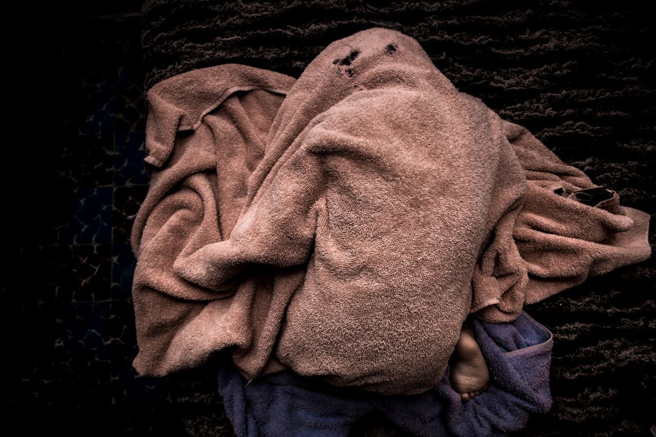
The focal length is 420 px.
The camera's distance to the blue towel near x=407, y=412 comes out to 71.4 centimeters.
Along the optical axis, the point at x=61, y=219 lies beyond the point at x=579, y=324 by 19.7 centimeters.
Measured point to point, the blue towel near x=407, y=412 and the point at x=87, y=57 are 103.3 centimeters apart.
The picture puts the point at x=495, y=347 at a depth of 72.3 centimeters.
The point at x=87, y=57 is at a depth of 99.1 centimeters.
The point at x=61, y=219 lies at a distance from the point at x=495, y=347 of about 96.4 centimeters.
